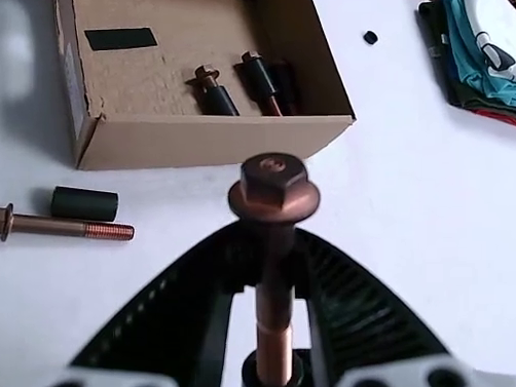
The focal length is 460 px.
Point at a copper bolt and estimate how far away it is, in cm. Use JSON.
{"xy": [271, 196], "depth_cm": 10.7}
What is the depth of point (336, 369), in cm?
7.9
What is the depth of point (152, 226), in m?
0.296
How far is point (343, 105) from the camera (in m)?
0.363
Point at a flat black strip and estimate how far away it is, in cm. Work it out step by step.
Pixel: (120, 39)
Edges: (88, 41), (154, 36)
Size in the image = √((154 - 88)² + (41 - 36)²) = 66 px
Actual size ≈ 4.9 cm
Distance from the camera = focal length · actual size / size in the image = 460 · 4.9 / 66 = 34.2 cm
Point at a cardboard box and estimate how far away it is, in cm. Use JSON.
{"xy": [213, 140], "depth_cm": 30.7}
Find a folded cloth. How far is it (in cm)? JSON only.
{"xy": [490, 39], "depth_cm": 56.4}
